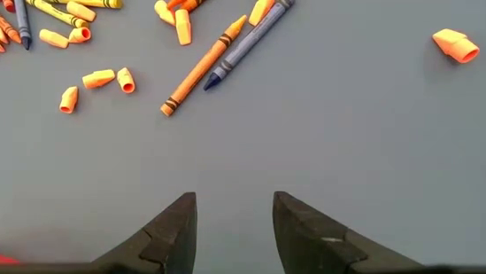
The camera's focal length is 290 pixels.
Someone told to hand over the right one of the orange stub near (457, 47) and the orange crayon near (231, 34), as seen in this photo, gives the orange stub. Was that wrong?
No
Moving from the orange stub to the orange crayon near (231, 34), does the horizontal pixel coordinate increase?
No
